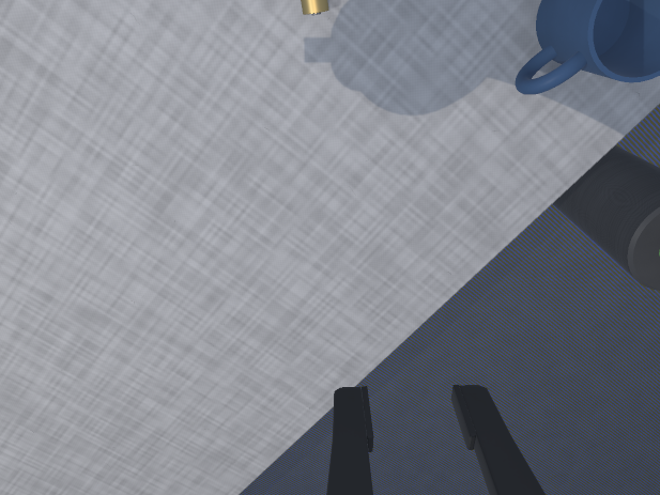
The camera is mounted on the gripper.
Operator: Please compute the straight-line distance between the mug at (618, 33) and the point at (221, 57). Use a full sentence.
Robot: The Euclidean distance from the mug at (618, 33) to the point at (221, 57) measures 11.3 inches.
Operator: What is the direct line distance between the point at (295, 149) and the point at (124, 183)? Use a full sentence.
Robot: distance from the point at (295, 149) to the point at (124, 183) is roughly 5.6 inches
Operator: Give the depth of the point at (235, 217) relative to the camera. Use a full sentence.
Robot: Relative to the camera, the point at (235, 217) sits at a depth of 17.0 inches.
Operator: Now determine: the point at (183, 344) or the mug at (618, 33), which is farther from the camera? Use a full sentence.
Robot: Seen from the camera, of the point at (183, 344) and the mug at (618, 33) the further one is the point at (183, 344).
